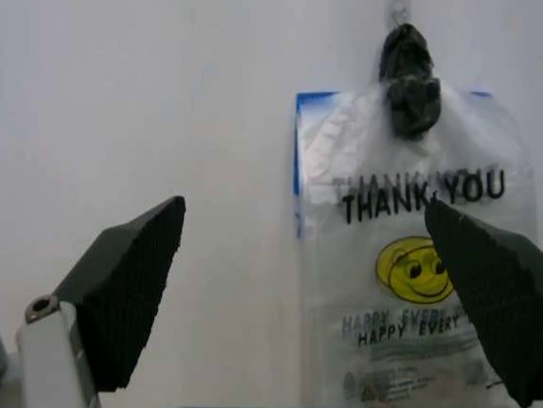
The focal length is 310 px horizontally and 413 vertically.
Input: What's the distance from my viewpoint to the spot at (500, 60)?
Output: 18.5 inches.
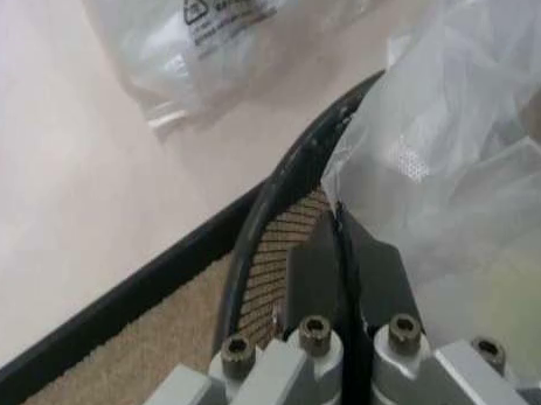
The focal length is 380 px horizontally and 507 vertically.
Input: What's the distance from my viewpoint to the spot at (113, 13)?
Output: 10.1 inches.
